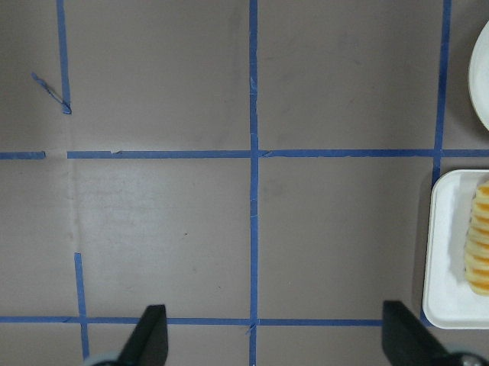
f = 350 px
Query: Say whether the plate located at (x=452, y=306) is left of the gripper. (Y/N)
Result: N
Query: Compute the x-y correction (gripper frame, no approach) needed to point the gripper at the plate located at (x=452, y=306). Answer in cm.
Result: Shift 27.1 cm right and 14.6 cm down.
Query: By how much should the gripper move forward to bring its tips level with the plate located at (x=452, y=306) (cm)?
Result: Still 31.8 cm.
